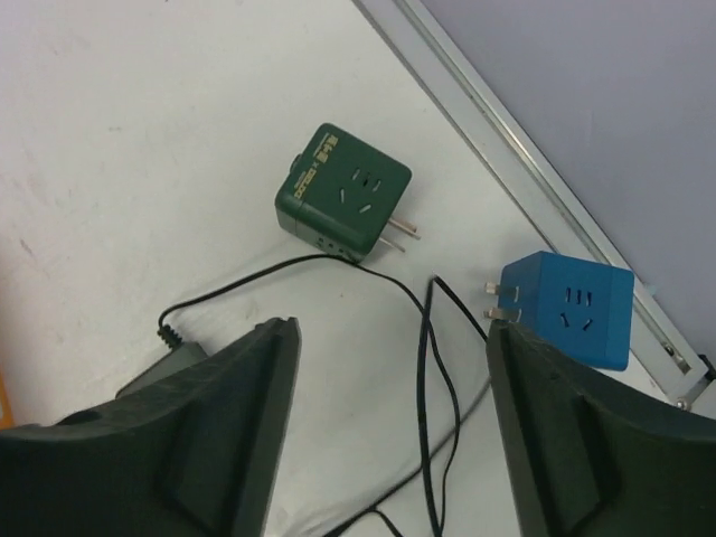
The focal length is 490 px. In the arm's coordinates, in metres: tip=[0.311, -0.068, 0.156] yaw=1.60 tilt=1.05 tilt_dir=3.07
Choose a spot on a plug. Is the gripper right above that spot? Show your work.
Plug: at (564, 295)
Spot straight below the gripper: (351, 339)
Gap right in the image ≈ 0.112 m
Gap up in the image ≈ 0.023 m
Image right, in the arm's axes = (cos(yaw), sin(yaw)) = (cos(1.60), sin(1.60)) = (-0.029, 1.000)
Image up, in the arm's axes = (-sin(yaw), cos(yaw)) = (-1.000, -0.029)
Move = gap right × image right + gap up × image up = 0.112 × (-0.029, 1.000) + 0.023 × (-1.000, -0.029) = (-0.026, 0.111) m
Target = tip + move = (0.311, -0.068) + (-0.026, 0.111) = (0.285, 0.043) m
Length of the move = √((-0.026)² + 0.111²) = 0.114 m
Lined up (within 0.02 m)? 0.114 ≥ 0.02, so no
